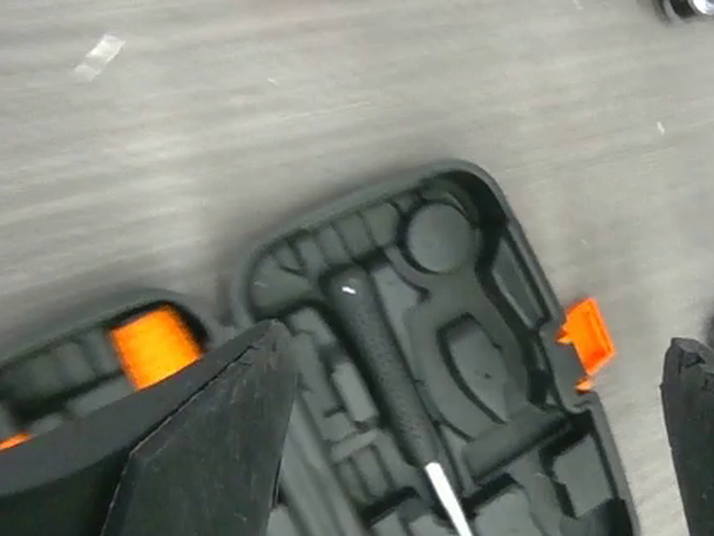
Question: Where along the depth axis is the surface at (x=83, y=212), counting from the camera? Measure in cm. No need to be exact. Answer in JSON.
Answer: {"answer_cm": 35}

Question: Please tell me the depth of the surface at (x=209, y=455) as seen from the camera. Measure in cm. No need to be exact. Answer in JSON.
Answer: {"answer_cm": 11}

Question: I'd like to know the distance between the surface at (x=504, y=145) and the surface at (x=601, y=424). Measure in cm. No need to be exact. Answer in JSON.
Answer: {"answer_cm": 16}

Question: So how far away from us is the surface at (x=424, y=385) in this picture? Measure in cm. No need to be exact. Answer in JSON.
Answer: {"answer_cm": 38}

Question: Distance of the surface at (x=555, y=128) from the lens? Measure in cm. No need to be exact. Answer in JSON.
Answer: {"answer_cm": 41}

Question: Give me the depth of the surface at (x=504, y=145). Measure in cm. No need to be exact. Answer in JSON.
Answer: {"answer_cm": 40}

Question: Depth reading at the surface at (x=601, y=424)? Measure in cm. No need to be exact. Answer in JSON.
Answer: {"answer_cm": 38}

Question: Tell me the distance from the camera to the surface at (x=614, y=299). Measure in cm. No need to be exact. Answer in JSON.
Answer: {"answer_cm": 42}

